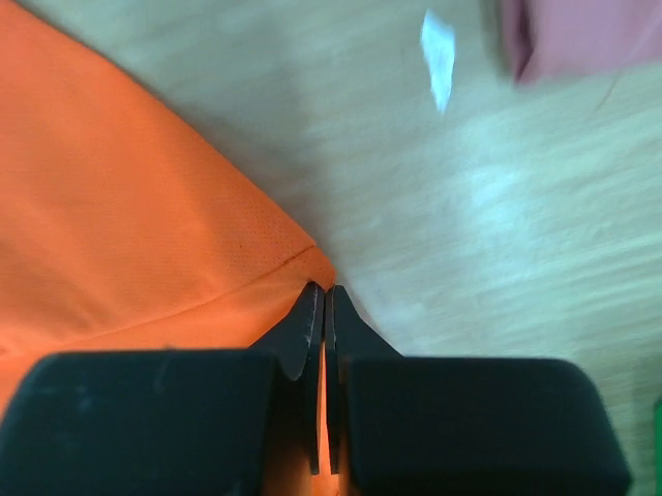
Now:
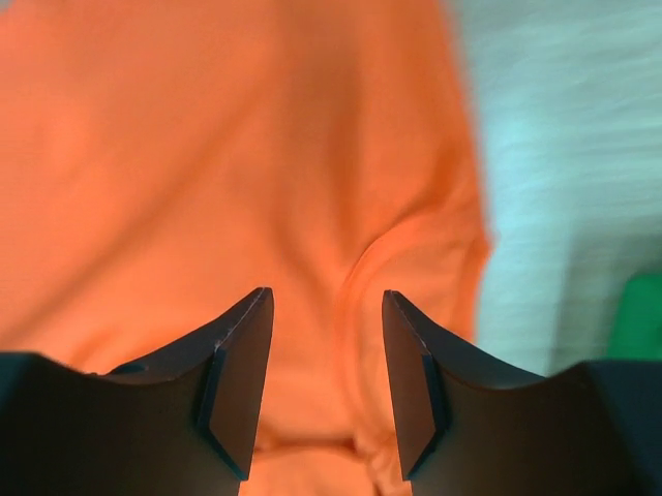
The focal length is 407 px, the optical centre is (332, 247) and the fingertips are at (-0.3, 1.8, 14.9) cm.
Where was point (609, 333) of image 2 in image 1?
[653, 460]
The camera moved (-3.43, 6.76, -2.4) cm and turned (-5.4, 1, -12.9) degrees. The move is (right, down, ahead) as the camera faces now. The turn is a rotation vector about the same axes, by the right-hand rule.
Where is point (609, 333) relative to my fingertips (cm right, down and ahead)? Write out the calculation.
Match in image 1: (653, 460)
Lens distortion: small
Corrected for the turn = (653, 460) rotated by (5.4, -1, 12.9) degrees = (578, 472)
Shift in y = 472 − 333 = 139 px
Pixels from centre = 472 − 247 = 225 px
Depth = (focal length × move down − pixels from centre × move ahead) / shift = (407 × 6.76 − 225 × (-2.4)) / 139 = (2751.32 − (-540)) / 139 = 3291.32 / 139 = 23.7 cm
Right of the camera ≈ 16.4 cm
Down from the camera ≈ 5.1 cm
Offset = (right, down, depth) − fingertips = (16.4, 5.1, 23.7) − (-0.3, 1.8, 14.9) = (16.7, 3.3, 8.8) cm
Would the fingertips close on that exact spot? no
